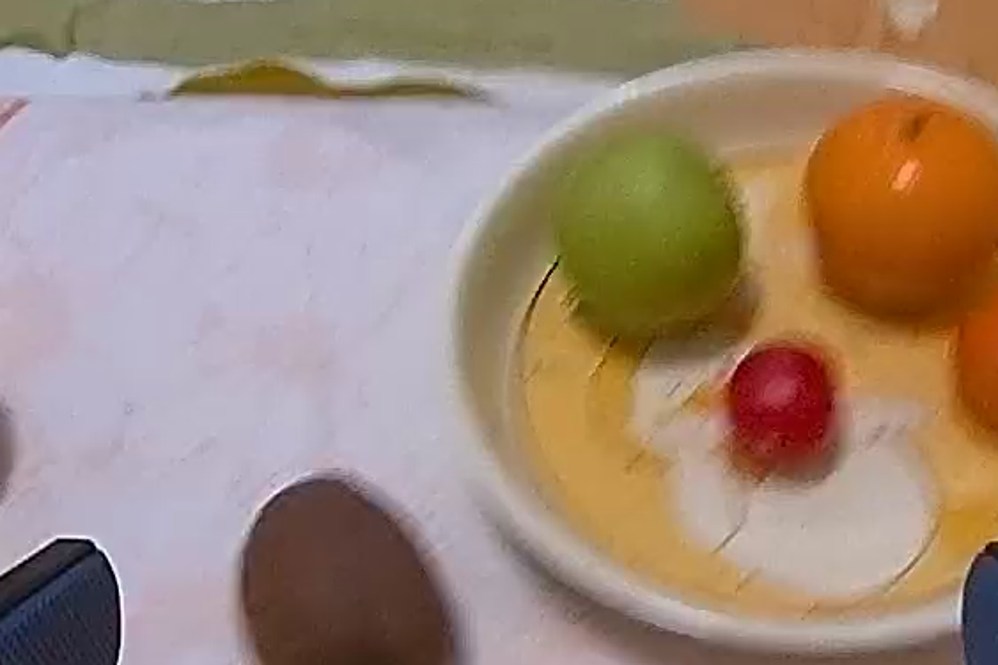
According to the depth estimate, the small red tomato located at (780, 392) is 32.9 centimeters from the camera.
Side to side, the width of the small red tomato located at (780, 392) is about 2.8 centimeters.
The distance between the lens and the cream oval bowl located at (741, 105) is 41.0 centimeters.
